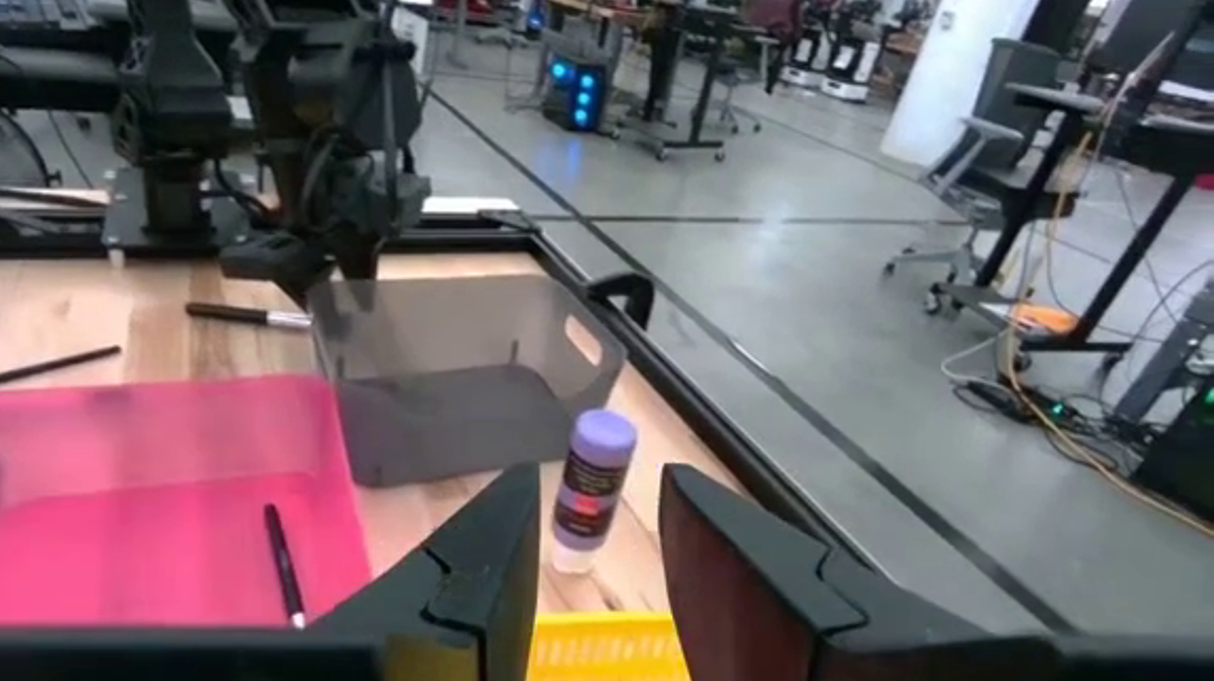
Question: Width of the purple bottle seen at (605, 432) please. Give it in cm. A rough figure will do. Tell me briefly.
Answer: Side to side, the width of the purple bottle seen at (605, 432) is about 3cm.

